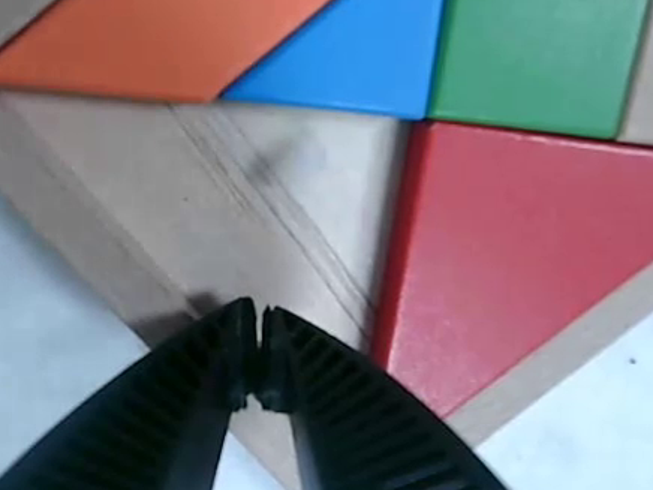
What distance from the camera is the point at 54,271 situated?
0.387 ft

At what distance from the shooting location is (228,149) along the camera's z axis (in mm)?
119

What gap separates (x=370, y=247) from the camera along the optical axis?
0.133 meters

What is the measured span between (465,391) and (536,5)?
0.250 ft

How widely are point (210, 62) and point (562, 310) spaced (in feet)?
0.282

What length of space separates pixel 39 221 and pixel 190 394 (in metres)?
0.042

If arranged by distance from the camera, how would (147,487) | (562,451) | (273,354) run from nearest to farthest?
(147,487)
(273,354)
(562,451)

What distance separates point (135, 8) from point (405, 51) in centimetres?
4.7

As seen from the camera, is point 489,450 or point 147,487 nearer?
point 147,487

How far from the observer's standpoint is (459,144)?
0.417ft

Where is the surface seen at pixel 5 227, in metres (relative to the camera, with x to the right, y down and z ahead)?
(-0.055, -0.003, 0.114)

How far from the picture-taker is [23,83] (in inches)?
4.19

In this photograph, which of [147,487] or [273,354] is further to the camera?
[273,354]

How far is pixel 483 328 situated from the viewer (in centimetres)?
13.9

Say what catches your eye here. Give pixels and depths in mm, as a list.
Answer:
- wooden tray [143, 204]: 118 mm

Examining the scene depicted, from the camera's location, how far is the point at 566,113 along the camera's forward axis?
12.9cm

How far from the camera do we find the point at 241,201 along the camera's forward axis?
0.405ft

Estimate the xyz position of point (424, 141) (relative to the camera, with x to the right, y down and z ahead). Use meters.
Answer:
(0.018, -0.019, 0.126)
